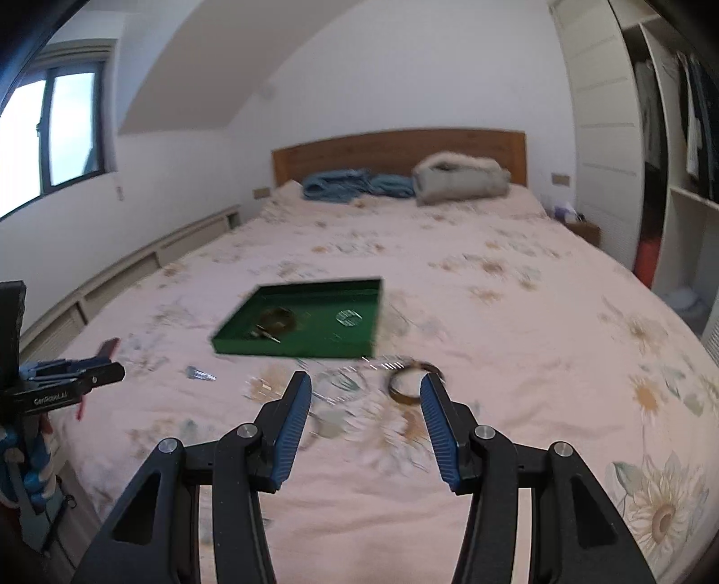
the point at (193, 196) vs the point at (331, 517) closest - The point at (331, 517)
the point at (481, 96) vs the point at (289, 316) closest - The point at (289, 316)
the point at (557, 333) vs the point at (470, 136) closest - The point at (557, 333)
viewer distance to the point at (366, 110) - 1.60 meters
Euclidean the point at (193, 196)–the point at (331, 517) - 2.10 meters
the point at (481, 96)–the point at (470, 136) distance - 0.34 meters
